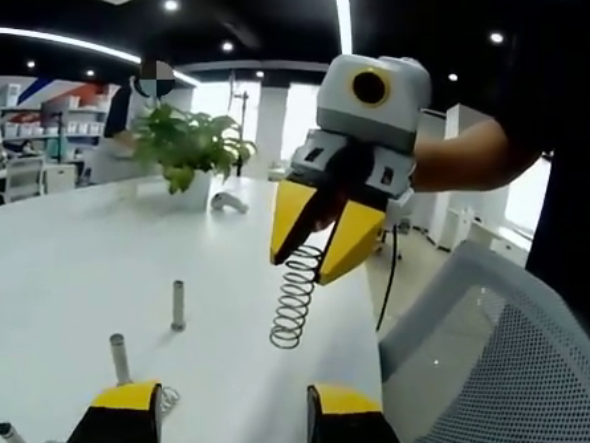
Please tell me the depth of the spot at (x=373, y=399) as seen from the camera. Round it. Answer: 22 centimetres
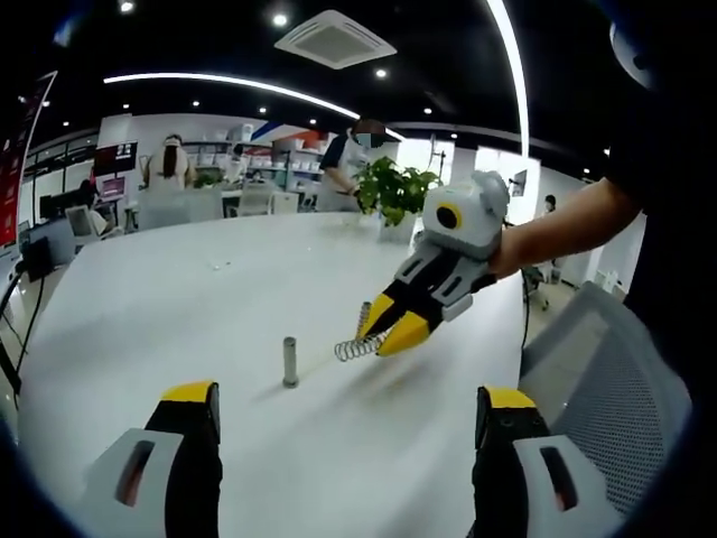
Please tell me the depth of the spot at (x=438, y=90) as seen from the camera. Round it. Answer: 306 centimetres
